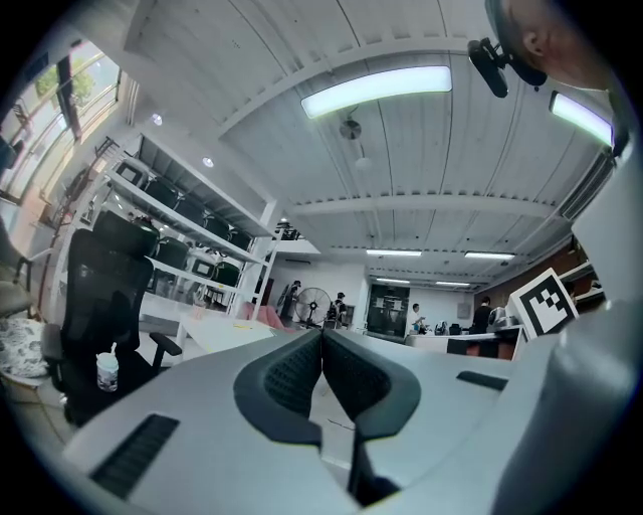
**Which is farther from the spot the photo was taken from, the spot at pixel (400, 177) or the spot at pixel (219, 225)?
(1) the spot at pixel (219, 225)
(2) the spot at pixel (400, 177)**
2

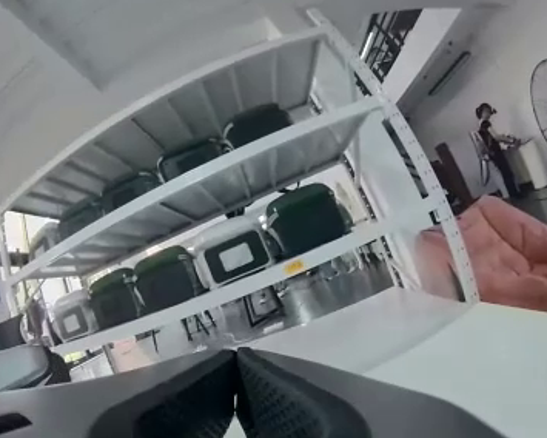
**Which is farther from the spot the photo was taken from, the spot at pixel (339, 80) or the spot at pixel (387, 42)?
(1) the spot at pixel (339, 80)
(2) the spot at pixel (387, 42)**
2

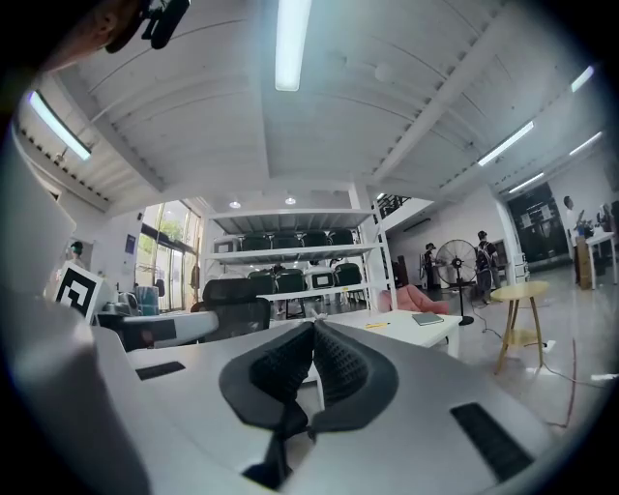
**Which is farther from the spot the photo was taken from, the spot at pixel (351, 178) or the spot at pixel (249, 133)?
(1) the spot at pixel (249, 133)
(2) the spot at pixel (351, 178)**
2

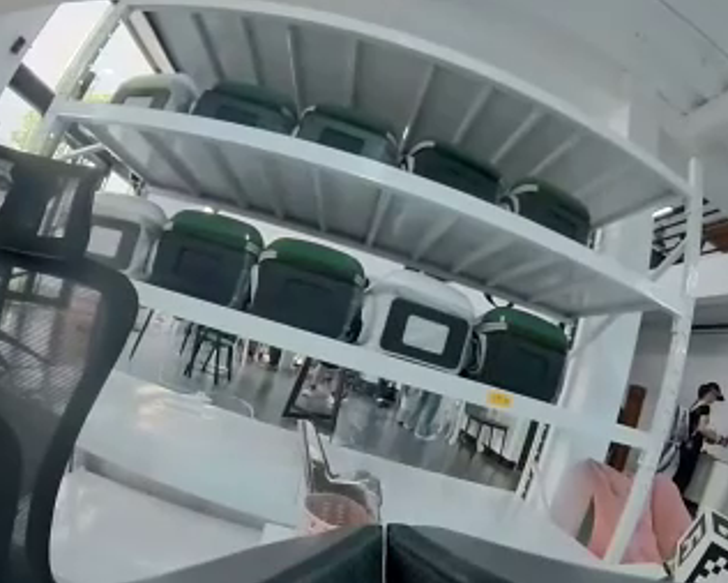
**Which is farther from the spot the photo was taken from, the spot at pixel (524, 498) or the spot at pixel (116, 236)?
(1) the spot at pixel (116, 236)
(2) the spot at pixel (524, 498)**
2

